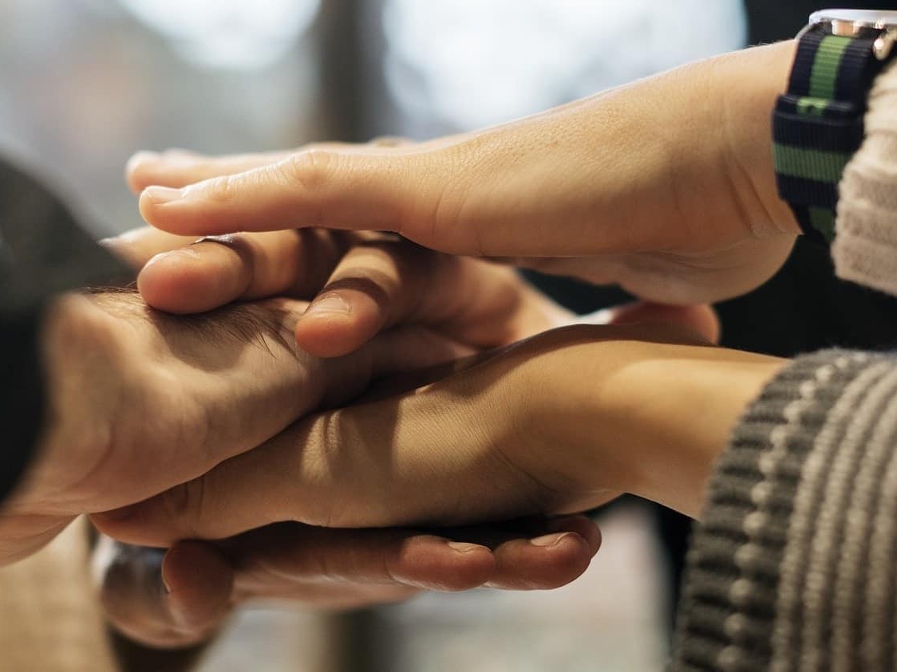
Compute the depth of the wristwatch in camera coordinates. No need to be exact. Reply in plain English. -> Close to 39 cm.
